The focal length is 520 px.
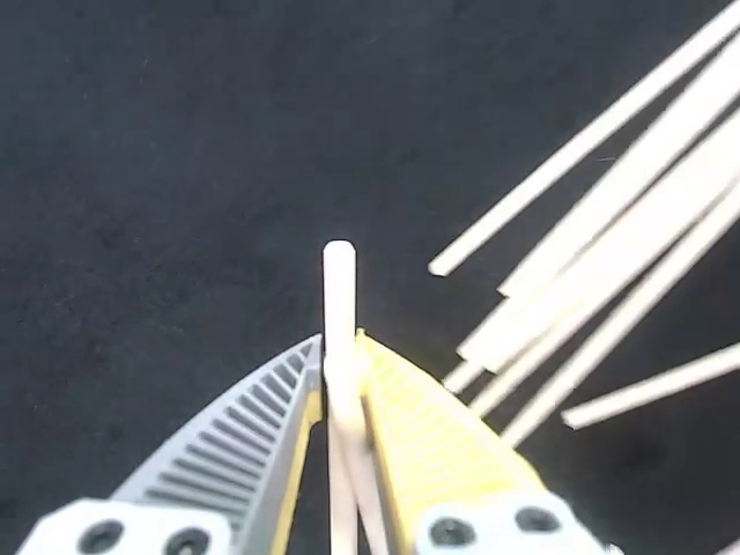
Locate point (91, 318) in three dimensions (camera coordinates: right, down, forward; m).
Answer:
(-0.108, 0.019, 0.214)

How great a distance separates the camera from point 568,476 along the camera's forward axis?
0.228 metres

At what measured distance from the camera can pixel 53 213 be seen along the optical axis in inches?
8.17

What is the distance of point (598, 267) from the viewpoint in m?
0.216

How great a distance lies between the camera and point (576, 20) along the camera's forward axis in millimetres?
202

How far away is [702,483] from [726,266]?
9.6 centimetres

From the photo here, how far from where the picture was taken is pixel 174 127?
0.670 ft

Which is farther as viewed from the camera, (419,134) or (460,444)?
(419,134)

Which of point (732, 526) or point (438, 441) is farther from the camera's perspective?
point (732, 526)

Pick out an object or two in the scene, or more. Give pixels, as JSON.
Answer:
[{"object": "chopstick", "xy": [338, 290]}]

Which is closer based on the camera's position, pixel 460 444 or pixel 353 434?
pixel 460 444

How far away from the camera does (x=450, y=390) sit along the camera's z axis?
0.222 meters

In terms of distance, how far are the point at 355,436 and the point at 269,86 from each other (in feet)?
0.453

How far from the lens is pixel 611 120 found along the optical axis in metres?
0.207

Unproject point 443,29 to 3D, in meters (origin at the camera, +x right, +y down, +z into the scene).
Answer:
(0.033, -0.092, 0.201)

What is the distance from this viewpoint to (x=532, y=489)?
82mm

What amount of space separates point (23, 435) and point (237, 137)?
152mm

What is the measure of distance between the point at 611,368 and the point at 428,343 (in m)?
0.078
